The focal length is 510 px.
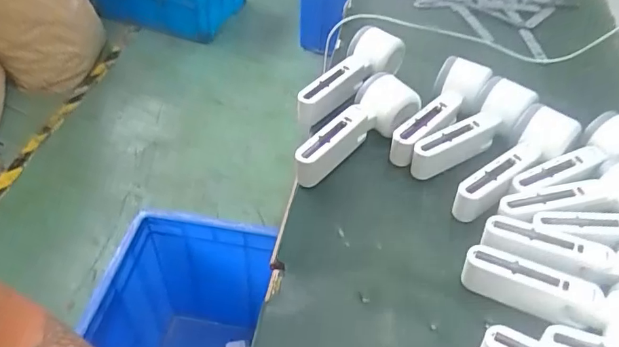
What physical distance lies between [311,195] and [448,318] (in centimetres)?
17.8

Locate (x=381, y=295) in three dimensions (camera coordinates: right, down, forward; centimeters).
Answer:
(6.2, 10.5, 44.0)

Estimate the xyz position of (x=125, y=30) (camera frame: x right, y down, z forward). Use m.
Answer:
(-0.780, -0.605, 2.174)

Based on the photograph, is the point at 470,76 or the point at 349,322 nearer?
the point at 349,322

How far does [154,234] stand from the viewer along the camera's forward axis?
1.004 meters

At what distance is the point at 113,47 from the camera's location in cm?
195.2

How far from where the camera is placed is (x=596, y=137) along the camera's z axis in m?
0.526

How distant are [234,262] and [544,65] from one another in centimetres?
66.4

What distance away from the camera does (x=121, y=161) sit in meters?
1.562

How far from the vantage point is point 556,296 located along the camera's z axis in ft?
1.330

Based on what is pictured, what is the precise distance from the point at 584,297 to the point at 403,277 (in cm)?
14.2

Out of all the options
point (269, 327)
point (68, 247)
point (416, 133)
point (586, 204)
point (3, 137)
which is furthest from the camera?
point (3, 137)

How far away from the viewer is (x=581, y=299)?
40.1cm

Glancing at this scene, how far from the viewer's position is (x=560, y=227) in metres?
0.454

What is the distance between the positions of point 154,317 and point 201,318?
11.4 centimetres

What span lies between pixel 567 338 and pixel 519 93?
284 mm

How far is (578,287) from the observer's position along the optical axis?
1.323 feet

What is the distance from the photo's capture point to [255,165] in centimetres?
154.4

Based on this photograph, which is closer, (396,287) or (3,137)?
(396,287)

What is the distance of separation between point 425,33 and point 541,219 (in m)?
0.357

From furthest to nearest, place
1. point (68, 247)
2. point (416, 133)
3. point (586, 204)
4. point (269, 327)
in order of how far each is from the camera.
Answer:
point (68, 247) > point (416, 133) > point (586, 204) > point (269, 327)

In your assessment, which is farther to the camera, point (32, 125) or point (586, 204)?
point (32, 125)

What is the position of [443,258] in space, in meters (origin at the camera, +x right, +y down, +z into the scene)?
(0.122, 0.078, 0.468)
